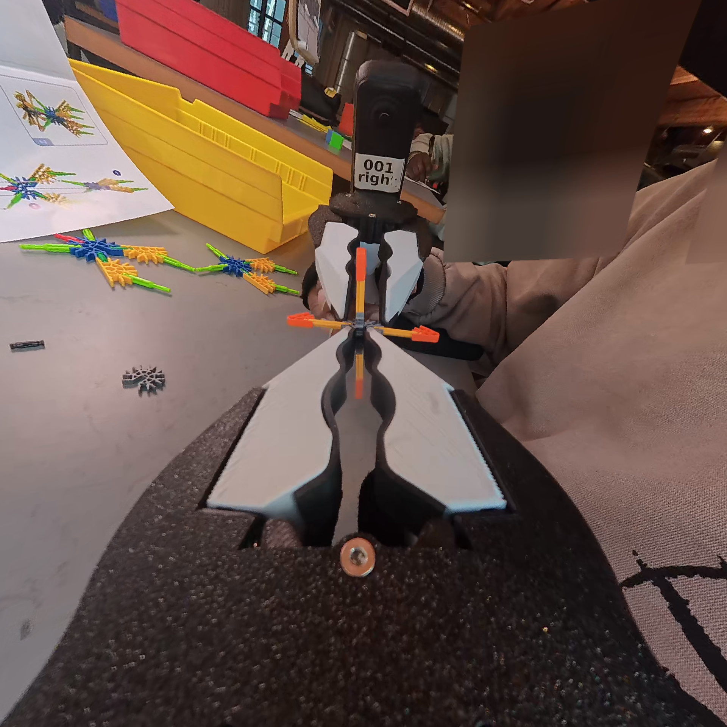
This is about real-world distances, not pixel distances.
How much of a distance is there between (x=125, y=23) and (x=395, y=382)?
0.845m

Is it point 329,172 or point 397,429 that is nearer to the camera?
point 397,429

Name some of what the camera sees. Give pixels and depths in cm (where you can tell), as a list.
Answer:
- orange-and-yellow cross assembly [360, 324]
- grey table [118, 452]: 16.6 cm
- loose grey connector [144, 378]: 20.3 cm

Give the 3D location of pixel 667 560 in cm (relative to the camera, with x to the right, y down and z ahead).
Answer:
(13.9, 9.0, 14.0)

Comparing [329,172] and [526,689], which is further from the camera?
[329,172]

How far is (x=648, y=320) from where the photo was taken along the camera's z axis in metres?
0.206

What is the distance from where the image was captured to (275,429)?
0.082 meters

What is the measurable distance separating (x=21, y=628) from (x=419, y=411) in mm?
164

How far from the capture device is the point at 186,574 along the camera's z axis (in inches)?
2.09

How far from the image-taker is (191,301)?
11.12 inches

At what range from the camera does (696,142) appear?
4362mm

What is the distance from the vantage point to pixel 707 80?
281.3 centimetres

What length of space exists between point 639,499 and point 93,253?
42.8cm

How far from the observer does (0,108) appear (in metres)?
0.264

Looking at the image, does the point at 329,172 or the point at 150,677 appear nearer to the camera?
the point at 150,677

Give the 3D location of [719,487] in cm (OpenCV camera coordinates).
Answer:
(16.0, 5.5, 13.7)

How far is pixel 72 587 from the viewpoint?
0.123m

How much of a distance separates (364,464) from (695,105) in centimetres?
687.0
